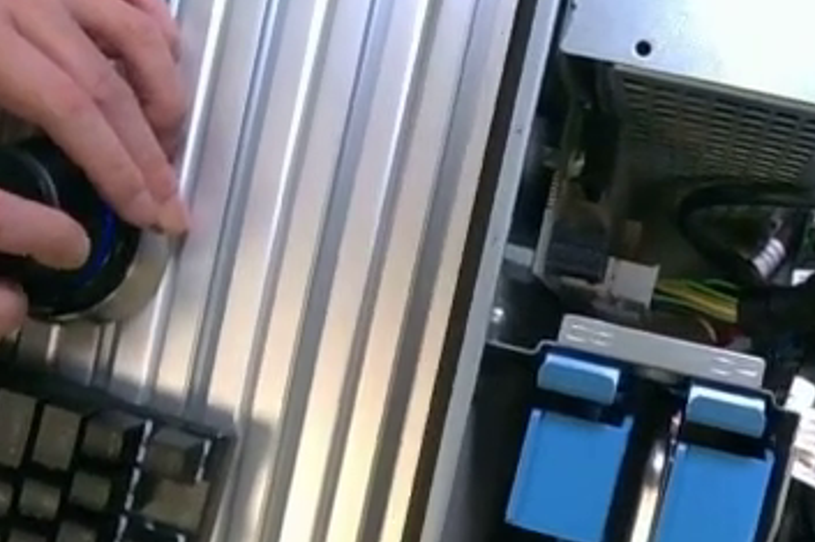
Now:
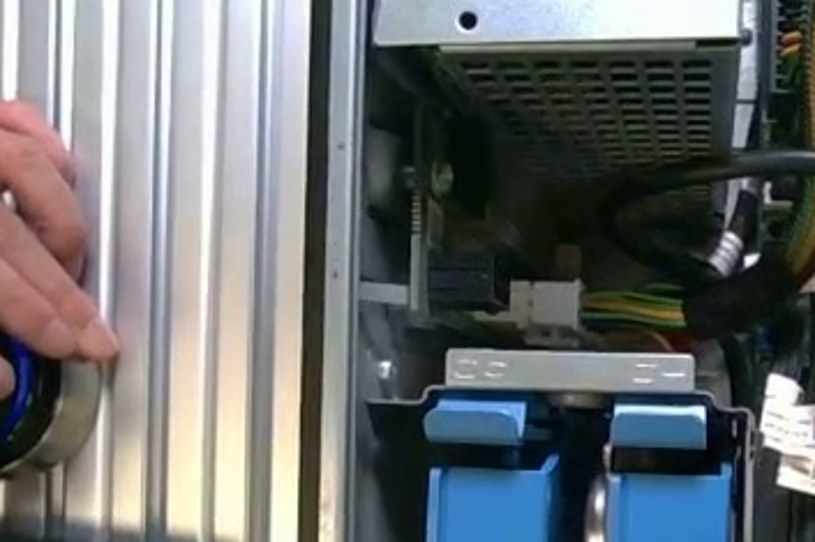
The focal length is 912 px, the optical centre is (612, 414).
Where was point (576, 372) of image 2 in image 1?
[667, 354]
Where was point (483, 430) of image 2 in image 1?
[583, 386]
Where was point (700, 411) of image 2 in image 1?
[761, 406]
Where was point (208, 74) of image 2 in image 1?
out of view
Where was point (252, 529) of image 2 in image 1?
[287, 415]
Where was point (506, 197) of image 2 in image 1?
[615, 183]
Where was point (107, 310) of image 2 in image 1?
[186, 188]
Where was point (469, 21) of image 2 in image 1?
[644, 49]
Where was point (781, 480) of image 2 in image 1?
[788, 469]
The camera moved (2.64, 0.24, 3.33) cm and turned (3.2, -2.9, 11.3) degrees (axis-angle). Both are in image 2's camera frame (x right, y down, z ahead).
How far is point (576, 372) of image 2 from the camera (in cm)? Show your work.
Same point in image 1: (667, 354)
Lens distortion: small
With the camera's turn undone = (667, 354) rotated by (-3.2, 2.9, -11.3) degrees = (705, 390)
Shift in x = 705 − 576 = 129 px
Pixels from centre = 705 − 612 = 93 px
Depth = (focal length × move right − pixels from centre × move ahead) / shift = (912 × 2.64 − 93 × 3.33) / 129 = (2407.68 − 309.69) / 129 = 2097.99 / 129 = 16.3 cm
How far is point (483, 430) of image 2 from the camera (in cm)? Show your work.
Same point in image 1: (583, 386)
Lens distortion: small
With the camera's turn undone = (583, 386) rotated by (-3.2, 2.9, -11.3) degrees = (629, 438)
Shift in x = 629 − 483 = 146 px
Pixels from centre = 629 − 612 = 17 px
Depth = (focal length × move right − pixels from centre × move ahead) / shift = (912 × 2.64 − 17 × 3.33) / 146 = (2407.68 − 56.61) / 146 = 2351.07 / 146 = 16.1 cm
